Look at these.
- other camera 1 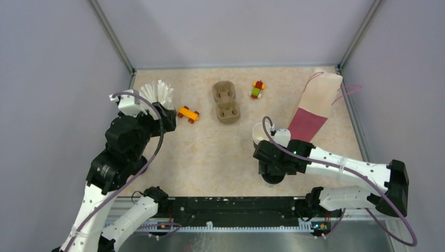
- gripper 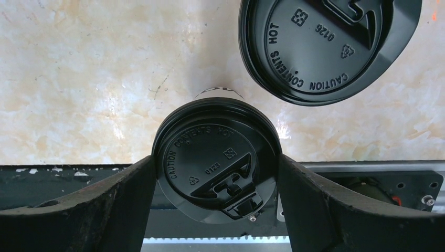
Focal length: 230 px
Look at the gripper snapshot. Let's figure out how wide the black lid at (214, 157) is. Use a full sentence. For the black lid at (214, 157), the width is 7.5 cm.
